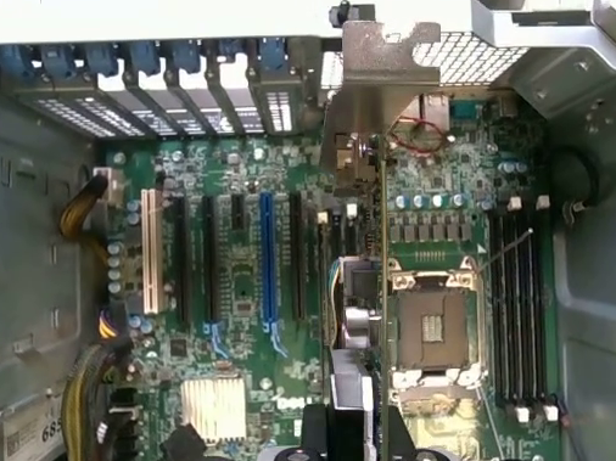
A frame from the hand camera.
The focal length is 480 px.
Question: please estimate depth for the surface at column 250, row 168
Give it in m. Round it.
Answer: ~0.35 m

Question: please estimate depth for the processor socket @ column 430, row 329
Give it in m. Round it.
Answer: ~0.34 m

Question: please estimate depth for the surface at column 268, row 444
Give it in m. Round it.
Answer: ~0.34 m

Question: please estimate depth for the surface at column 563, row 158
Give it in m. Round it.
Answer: ~0.33 m

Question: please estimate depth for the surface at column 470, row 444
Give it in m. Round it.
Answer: ~0.34 m

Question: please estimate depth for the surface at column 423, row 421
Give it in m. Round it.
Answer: ~0.34 m

